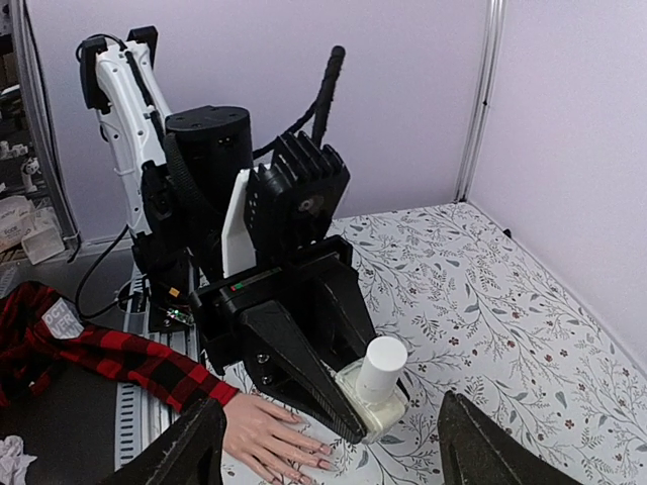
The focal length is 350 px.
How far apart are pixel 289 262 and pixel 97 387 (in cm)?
42.9

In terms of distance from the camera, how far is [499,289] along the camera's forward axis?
2.011 ft

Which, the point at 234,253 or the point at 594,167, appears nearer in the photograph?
the point at 234,253

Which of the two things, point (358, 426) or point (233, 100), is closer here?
point (358, 426)

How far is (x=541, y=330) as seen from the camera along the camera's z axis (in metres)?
0.52

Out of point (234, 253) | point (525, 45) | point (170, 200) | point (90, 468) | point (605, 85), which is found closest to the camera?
point (234, 253)

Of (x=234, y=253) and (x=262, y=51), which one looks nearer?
(x=234, y=253)

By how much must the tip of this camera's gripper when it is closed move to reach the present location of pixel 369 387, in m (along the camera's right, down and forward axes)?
(0.016, 0.006, 0.033)

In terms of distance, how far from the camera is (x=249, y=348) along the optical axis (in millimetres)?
168

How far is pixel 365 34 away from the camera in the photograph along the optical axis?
0.63 m

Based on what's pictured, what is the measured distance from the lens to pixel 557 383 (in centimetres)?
42.9

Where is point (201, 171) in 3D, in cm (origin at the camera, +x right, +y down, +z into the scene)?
(-7.7, -4.3, 20.3)

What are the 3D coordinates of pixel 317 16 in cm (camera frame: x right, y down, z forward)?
(-1.3, -44.3, 58.4)

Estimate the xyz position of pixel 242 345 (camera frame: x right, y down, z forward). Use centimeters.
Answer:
(-4.3, 5.5, 17.2)

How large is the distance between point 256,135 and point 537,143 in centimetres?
62.8

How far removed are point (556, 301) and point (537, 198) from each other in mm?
246

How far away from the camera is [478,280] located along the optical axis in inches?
24.91

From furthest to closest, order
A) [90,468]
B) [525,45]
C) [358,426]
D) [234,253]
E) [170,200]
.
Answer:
[525,45], [90,468], [170,200], [234,253], [358,426]

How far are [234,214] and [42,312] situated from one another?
490mm

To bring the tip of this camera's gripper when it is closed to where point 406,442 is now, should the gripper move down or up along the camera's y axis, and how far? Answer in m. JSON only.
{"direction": "down", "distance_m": 0.201}

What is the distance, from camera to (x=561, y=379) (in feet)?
1.42

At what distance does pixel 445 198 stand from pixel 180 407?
2.835 ft

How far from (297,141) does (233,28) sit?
0.58m

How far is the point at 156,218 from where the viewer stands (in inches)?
10.45

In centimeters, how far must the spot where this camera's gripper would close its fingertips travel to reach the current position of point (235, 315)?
8.1

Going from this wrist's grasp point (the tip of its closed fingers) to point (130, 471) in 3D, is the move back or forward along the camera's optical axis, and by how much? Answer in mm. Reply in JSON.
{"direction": "back", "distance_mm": 39}

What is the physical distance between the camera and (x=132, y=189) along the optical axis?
0.42 m
